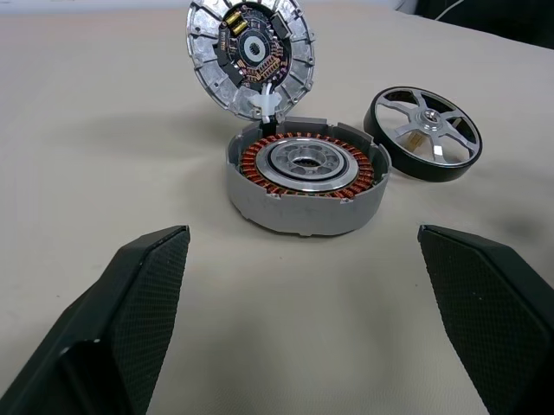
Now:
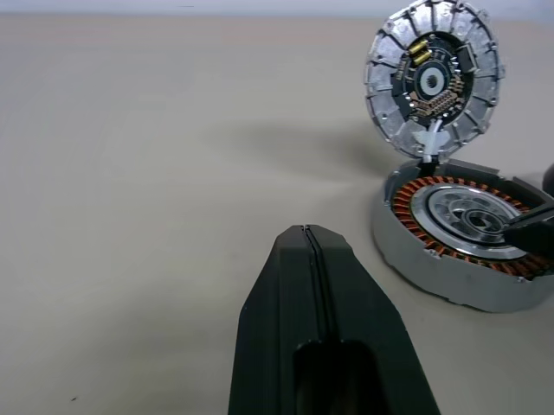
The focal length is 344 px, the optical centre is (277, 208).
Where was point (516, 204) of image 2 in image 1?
[343, 145]
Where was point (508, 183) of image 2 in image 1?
[335, 129]
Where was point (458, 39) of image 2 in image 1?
[268, 8]
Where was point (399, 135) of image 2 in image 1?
[235, 101]
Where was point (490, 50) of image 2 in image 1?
[297, 17]
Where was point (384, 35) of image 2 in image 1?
[197, 7]
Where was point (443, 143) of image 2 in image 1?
[277, 103]
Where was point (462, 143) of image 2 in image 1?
[294, 102]
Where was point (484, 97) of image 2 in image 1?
[303, 58]
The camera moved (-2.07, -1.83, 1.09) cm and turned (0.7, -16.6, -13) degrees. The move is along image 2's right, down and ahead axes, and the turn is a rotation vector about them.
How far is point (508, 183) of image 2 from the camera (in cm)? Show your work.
Match in image 1: (335, 129)
Lens distortion: small
Without the rotation = (335, 129) rotated by (-0.7, 16.6, 13) degrees = (463, 154)
Shift in x = 463 - 508 = -45 px
Pixels from centre = 463 - 277 = 186 px
Depth = (focal length * move right - pixels from centre * move ahead) / shift = (344 * (-2.07) - 186 * 1.09) / (-45) = (-712.08 - 202.74) / (-45) = -914.82 / (-45) = 20.3 cm
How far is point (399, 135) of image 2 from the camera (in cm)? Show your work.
Match in image 1: (235, 101)
Lens distortion: small
Without the rotation = (235, 101) rotated by (-0.7, 16.6, 13) degrees = (360, 108)
Shift in x = 360 - 399 = -39 px
Pixels from centre = 360 - 277 = 83 px
Depth = (focal length * move right - pixels from centre * move ahead) / shift = (344 * (-2.07) - 83 * 1.09) / (-39) = (-712.08 - 90.47) / (-39) = -802.55 / (-39) = 20.6 cm
